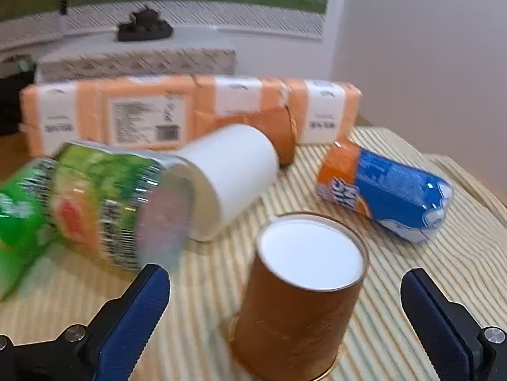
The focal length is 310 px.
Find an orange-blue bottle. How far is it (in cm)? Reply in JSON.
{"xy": [386, 194], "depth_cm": 26.7}
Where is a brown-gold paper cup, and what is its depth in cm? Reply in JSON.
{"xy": [302, 303], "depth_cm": 12.3}
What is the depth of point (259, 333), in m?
0.14
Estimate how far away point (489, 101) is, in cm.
84.4
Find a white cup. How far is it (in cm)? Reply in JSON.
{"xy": [234, 178], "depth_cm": 23.3}
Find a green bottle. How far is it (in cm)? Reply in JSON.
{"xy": [72, 209], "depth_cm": 16.7}
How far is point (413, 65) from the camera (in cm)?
117.5
